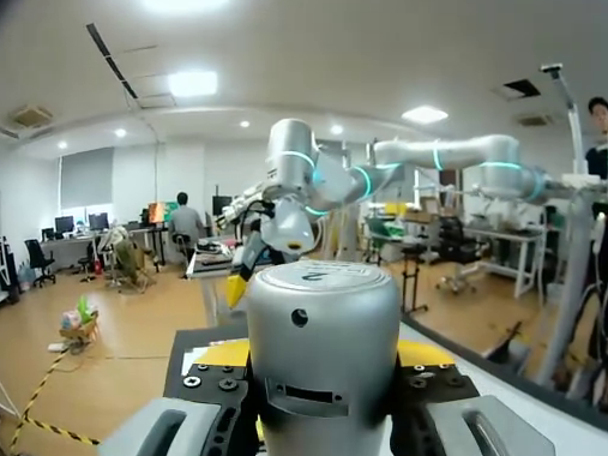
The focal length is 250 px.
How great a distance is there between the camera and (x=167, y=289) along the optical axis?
10.334 ft

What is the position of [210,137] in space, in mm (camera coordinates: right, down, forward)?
(-1854, -1759, 4519)

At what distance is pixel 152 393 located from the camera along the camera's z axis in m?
1.178

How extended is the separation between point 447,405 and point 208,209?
493.6 centimetres

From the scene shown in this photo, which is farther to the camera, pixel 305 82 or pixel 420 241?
pixel 305 82

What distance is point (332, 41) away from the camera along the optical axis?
1.941 meters

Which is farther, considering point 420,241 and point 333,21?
point 420,241

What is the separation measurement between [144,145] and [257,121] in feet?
7.500

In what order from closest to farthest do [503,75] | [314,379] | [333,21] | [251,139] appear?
[314,379]
[333,21]
[503,75]
[251,139]

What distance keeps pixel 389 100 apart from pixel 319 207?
3504 mm

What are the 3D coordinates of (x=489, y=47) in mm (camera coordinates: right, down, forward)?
(1662, -1724, 1421)

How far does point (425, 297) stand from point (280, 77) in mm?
3143

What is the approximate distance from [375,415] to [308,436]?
24 mm

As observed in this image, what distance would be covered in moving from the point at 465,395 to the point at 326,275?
0.059m

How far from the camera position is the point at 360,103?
3.551m

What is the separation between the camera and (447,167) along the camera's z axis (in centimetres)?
65.9

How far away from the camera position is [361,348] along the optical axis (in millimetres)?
64

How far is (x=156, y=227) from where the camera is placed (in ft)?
13.372

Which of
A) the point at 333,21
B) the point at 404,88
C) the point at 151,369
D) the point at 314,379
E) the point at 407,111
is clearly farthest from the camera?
the point at 407,111

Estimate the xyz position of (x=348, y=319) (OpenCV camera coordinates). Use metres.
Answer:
(0.011, 0.024, 0.063)

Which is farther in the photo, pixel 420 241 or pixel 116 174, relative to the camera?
pixel 116 174

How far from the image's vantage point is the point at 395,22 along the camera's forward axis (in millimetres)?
1501

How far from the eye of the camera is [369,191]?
70.8 centimetres
